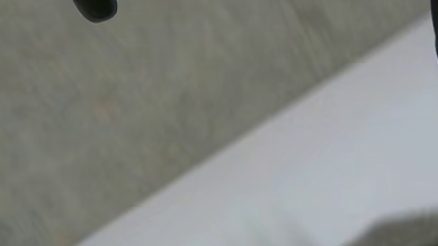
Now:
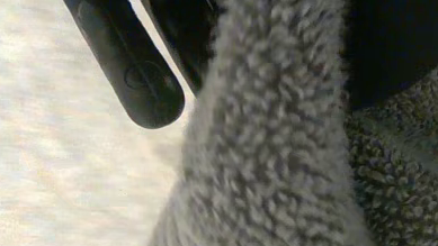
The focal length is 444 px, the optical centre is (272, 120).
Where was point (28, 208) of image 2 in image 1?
[212, 60]
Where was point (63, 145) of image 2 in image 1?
[231, 12]
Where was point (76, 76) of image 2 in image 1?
out of view
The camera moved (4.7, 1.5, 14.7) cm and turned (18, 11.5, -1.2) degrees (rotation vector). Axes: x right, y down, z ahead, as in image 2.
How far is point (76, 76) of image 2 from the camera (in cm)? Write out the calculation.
Same point in image 1: out of view, so can't triangulate
Estimated depth ≈ 51.1 cm
